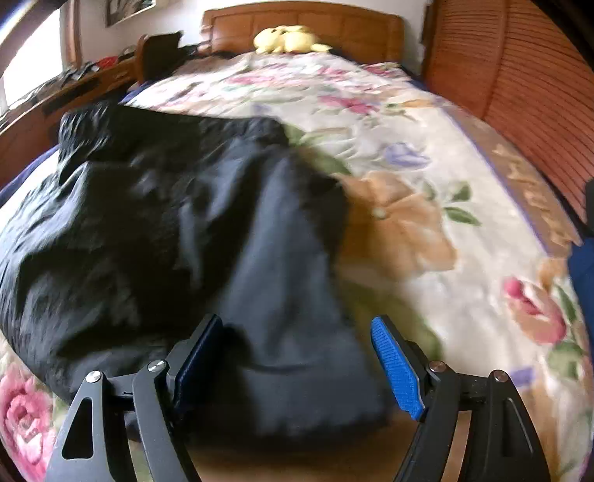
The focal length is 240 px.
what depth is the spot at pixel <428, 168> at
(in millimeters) The spot at pixel <428, 168> sits about 352 millimeters away.
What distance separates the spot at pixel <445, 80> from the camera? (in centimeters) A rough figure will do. Looks like 84 centimeters.
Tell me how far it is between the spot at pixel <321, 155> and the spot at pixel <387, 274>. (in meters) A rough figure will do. Looks like 0.22 meters.
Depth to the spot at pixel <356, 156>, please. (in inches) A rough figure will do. Maybe 14 inches.
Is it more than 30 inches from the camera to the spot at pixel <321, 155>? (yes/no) no
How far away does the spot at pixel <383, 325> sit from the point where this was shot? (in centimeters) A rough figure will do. It's about 10 centimeters away.
